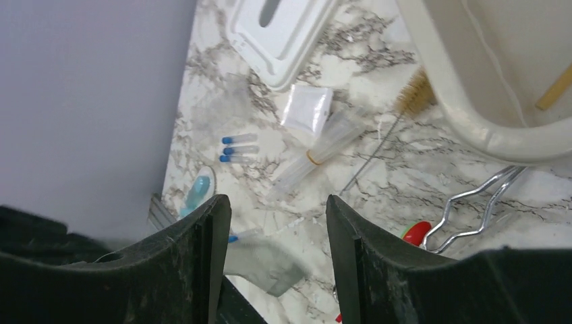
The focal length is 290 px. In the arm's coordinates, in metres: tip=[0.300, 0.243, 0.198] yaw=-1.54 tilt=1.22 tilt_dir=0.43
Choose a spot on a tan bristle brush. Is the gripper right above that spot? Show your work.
Tan bristle brush: pixel (415, 96)
Going straight down, the gripper lands at: (423, 206)
Offset right in the image ≈ 0.008 m (measured in the arm's xy plane; from this camera angle, the point appears left of the landing spot)
Offset up in the image ≈ 0.101 m
Image right, in the arm's axes = (cos(yaw), sin(yaw)) = (cos(-1.54), sin(-1.54)) = (0.031, -1.000)
Image up, in the arm's axes = (-sin(yaw), cos(yaw)) = (1.000, 0.031)
Move = offset right · image right + offset up · image up = 0.008 · (0.031, -1.000) + 0.101 · (1.000, 0.031) = (0.101, -0.005) m
Goal = tip + move = (0.300, 0.243) + (0.101, -0.005) = (0.401, 0.238) m
Length of the move = √(0.101² + (-0.005)²) = 0.101 m
Lined up (within 0.02 m)? 0.101 ≥ 0.02, so no
